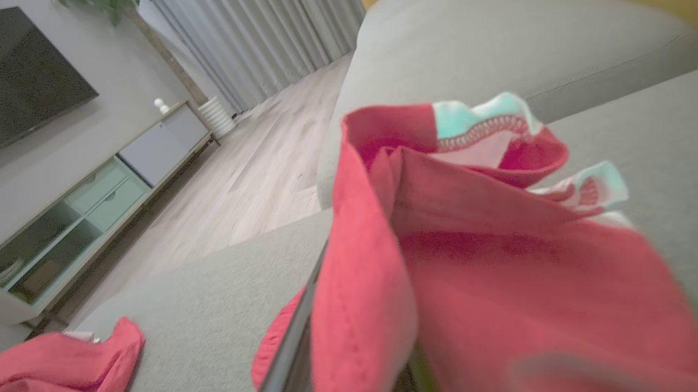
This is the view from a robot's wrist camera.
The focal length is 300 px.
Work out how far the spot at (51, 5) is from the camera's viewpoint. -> 2.20 m
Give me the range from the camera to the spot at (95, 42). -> 2.44 m
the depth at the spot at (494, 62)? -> 0.43 m
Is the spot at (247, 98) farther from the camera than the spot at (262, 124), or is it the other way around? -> the spot at (247, 98)
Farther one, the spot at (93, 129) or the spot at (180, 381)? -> the spot at (93, 129)
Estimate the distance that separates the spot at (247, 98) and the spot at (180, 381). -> 3.84 m
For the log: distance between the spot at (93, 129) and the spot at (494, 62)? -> 2.78 m
